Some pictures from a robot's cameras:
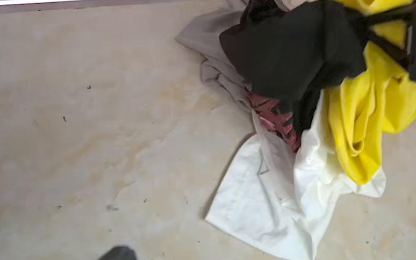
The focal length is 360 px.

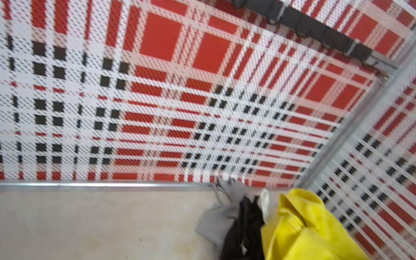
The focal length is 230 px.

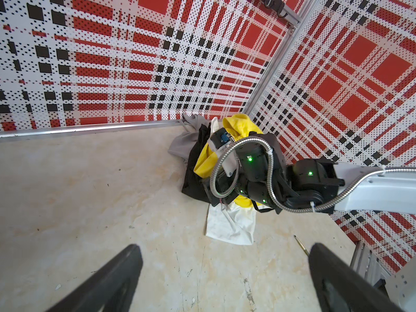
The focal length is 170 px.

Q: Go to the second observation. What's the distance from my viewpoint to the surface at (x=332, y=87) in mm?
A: about 708 millimeters
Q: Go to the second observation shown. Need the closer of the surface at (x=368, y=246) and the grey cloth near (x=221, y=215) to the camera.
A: the grey cloth near (x=221, y=215)
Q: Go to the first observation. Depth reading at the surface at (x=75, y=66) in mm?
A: about 508 millimeters
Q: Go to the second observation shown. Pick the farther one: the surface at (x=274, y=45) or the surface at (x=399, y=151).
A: the surface at (x=399, y=151)
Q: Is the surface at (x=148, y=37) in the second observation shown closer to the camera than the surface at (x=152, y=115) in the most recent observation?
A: yes
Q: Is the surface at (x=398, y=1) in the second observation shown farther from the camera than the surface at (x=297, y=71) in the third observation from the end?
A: yes
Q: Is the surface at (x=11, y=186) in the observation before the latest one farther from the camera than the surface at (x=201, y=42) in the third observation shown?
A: no
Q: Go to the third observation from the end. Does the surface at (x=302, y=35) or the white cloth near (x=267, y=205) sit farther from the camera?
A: the white cloth near (x=267, y=205)
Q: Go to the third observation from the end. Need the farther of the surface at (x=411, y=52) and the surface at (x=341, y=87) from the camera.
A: the surface at (x=341, y=87)
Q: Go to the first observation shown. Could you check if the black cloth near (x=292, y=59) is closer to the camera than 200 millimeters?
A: no
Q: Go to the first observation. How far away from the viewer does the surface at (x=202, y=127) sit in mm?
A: about 505 millimeters
